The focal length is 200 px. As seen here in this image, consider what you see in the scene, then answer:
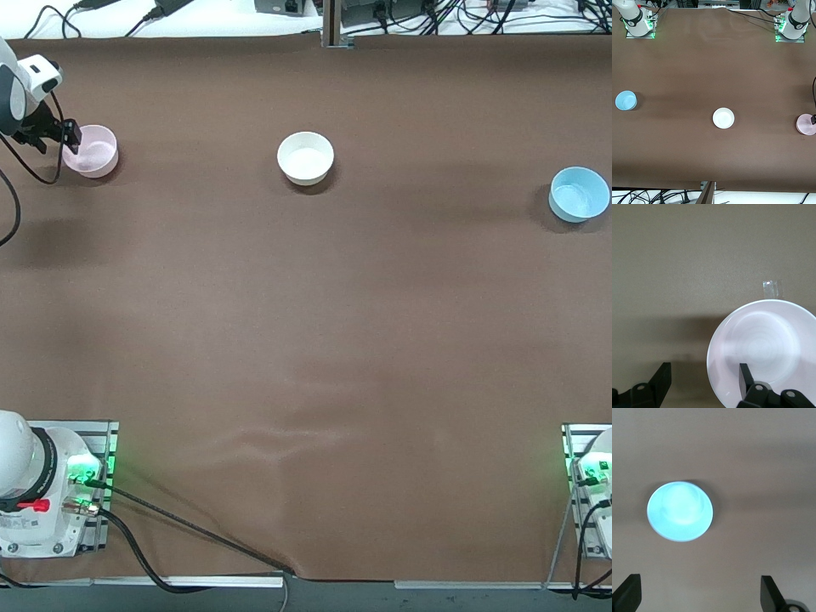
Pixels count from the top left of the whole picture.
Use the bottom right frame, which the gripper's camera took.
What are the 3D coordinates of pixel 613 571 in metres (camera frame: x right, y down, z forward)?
(-0.236, 0.143, 0.481)

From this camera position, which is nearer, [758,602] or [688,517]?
[688,517]

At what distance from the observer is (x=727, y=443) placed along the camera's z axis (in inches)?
14.71

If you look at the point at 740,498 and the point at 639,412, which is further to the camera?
the point at 740,498

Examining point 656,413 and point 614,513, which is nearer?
point 656,413

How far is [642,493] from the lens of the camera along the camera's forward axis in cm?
40.8

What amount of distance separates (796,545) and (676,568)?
28.4cm

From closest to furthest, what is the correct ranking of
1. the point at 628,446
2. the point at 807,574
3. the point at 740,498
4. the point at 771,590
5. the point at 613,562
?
the point at 771,590 → the point at 628,446 → the point at 740,498 → the point at 613,562 → the point at 807,574

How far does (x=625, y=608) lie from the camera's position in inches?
4.93

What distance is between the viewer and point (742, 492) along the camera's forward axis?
414 mm

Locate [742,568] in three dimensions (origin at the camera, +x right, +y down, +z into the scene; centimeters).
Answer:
(7.0, 14.2, 49.2)

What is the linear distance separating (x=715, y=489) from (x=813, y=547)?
27.0 centimetres

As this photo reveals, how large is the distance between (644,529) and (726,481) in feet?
0.67

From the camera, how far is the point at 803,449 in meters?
0.38

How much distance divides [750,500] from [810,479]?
128mm

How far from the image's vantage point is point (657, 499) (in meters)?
0.39

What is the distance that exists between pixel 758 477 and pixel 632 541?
0.991 ft

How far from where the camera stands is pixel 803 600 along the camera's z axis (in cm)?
54.0

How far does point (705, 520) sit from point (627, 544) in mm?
190

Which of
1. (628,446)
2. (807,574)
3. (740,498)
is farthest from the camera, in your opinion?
(807,574)

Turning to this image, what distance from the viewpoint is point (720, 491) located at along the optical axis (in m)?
0.41

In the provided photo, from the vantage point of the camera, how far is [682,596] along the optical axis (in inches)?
20.46

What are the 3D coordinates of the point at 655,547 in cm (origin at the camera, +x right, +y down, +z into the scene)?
(-13.1, 8.4, 46.0)
